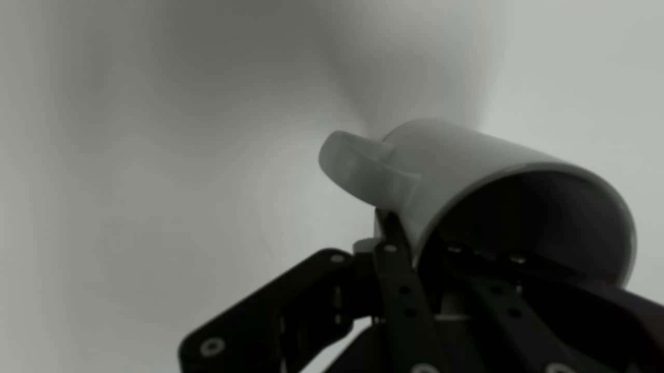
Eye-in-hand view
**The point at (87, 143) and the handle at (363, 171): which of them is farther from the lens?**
The point at (87, 143)

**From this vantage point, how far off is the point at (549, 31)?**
22.7 cm

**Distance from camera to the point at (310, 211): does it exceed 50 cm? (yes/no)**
No

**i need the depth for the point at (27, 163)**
22.6 cm

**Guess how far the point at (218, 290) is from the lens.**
27.0 cm

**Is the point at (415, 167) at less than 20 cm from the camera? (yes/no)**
Yes

